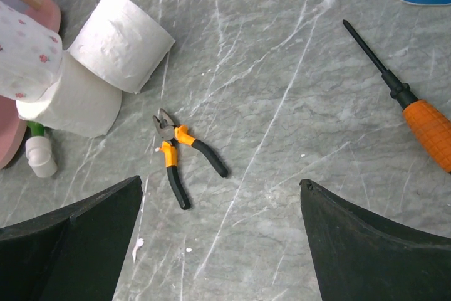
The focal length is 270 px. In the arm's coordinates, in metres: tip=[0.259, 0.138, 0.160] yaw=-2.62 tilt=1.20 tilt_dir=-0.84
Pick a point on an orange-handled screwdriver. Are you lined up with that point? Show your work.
Orange-handled screwdriver: pixel (444, 142)
Where the gripper would land if lowered straight down: (295, 203)
Gap right in the image ≈ 0.126 m
Gap up in the image ≈ 0.038 m
Image right, in the arm's axes = (cos(yaw), sin(yaw)) = (cos(-2.62), sin(-2.62)) = (-0.867, -0.498)
Image up, in the arm's axes = (-sin(yaw), cos(yaw)) = (0.498, -0.867)
Move = gap right * image right + gap up * image up = 0.126 * (-0.867, -0.498) + 0.038 * (0.498, -0.867) = (-0.090, -0.096) m
New position = tip + move = (0.259, 0.138) + (-0.090, -0.096) = (0.169, 0.042) m
Distance to move = sqrt((-0.090)^2 + (-0.096)^2) = 0.132 m
Lined up (within 0.02 m)? 0.132 >= 0.02, so no
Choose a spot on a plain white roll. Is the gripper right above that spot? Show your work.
Plain white roll: pixel (121, 44)
Where the gripper would land if lowered straight down: (295, 203)
Gap right in the image ≈ -0.185 m
Gap up in the image ≈ 0.201 m
Image right, in the arm's axes = (cos(yaw), sin(yaw)) = (cos(-2.62), sin(-2.62)) = (-0.867, -0.498)
Image up, in the arm's axes = (-sin(yaw), cos(yaw)) = (0.498, -0.867)
Move = gap right * image right + gap up * image up = -0.185 * (-0.867, -0.498) + 0.201 * (0.498, -0.867) = (0.260, -0.082) m
New position = tip + move = (0.259, 0.138) + (0.260, -0.082) = (0.519, 0.056) m
Distance to move = sqrt(0.260^2 + (-0.082)^2) = 0.273 m
Lined up (within 0.02 m)? 0.273 >= 0.02, so no
